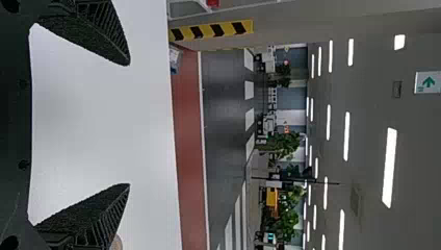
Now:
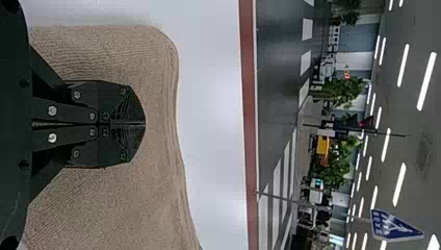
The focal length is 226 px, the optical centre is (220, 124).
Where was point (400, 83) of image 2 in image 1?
[329, 137]
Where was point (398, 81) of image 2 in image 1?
[327, 135]
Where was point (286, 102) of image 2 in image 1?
[234, 156]
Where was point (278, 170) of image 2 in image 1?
[229, 227]
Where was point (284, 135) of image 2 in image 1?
[234, 190]
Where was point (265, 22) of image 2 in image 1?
[210, 83]
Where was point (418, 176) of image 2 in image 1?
[355, 221]
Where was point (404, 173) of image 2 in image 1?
[343, 219]
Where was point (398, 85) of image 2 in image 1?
[327, 139]
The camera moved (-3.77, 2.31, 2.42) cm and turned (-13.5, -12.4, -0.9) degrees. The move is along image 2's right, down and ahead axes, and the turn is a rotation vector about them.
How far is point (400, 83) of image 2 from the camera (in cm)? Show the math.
Match in image 1: (329, 137)
Lens distortion: small
With the camera's turn undone = (329, 137) rotated by (13.5, 12.4, 0.9) degrees = (400, 83)
Disparity in x = 400 - 400 = 0 px, too small to triangulate
Depth by eye ≈ 679.3 cm
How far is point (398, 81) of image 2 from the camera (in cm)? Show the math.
Match in image 1: (327, 135)
Lens distortion: small
With the camera's turn undone = (327, 135) rotated by (13.5, 12.4, 0.9) degrees = (398, 81)
Disparity in x = 398 - 398 = 0 px, too small to triangulate
Depth by eye ≈ 691.2 cm
